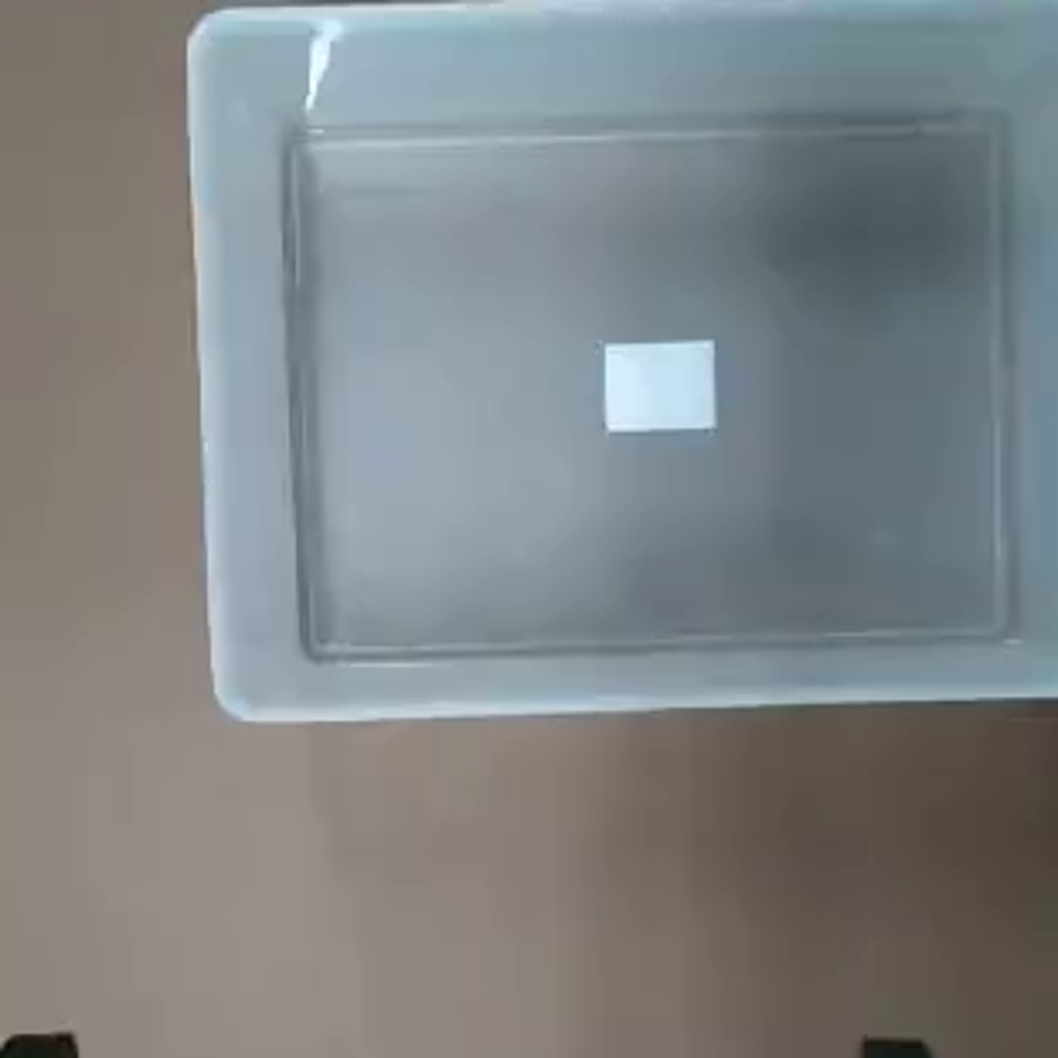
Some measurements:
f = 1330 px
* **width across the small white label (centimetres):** 4
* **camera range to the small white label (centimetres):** 55
